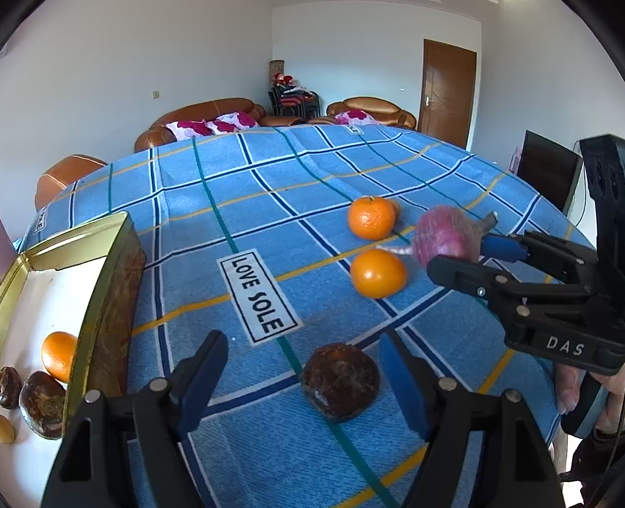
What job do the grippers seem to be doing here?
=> They seem to be picking up produce from the cloth, perhaps to sort it into the tray.
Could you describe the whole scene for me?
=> A blue cloth with white, yellow, green and dark stripes covers a surface in a pale-walled room, with orange fruits, a purple onion and a dark round item on it. Black gripper jaws reach in from the bottom, another gripper reaches in from the right, and a gold-rimmed tray holding more items sits on the left. Brown leather seating with pink and white cushions and a wooden door are in the background.
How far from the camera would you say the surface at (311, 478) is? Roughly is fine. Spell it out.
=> eight centimetres
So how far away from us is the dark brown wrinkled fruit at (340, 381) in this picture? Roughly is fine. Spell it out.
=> ten centimetres
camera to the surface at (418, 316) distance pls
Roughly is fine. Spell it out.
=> sixteen centimetres
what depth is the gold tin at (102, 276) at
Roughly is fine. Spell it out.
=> twelve centimetres
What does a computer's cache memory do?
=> It keeps frequently used data close to the processor so it can be reached faster.
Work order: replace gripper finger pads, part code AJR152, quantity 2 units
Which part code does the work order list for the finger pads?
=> The part code listed is AJR152.
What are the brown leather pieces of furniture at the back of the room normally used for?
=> Sitting and relaxing
